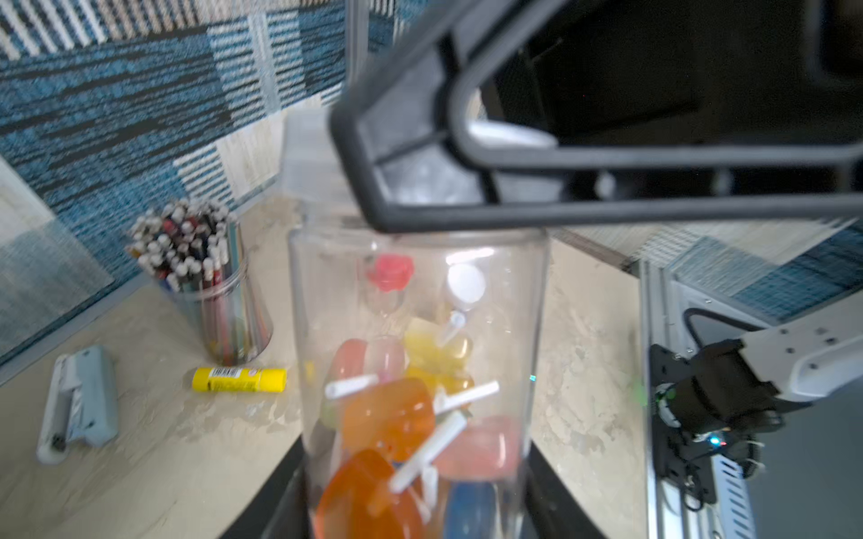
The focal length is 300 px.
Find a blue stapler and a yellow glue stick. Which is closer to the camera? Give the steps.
Blue stapler: at (82, 394), depth ≈ 30.5 cm
Yellow glue stick: at (214, 378), depth ≈ 34.0 cm
Compare the depths: 30.5 < 34.0
Closer: blue stapler
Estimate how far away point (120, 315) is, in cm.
38.7
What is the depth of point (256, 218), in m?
0.529
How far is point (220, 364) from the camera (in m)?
0.371
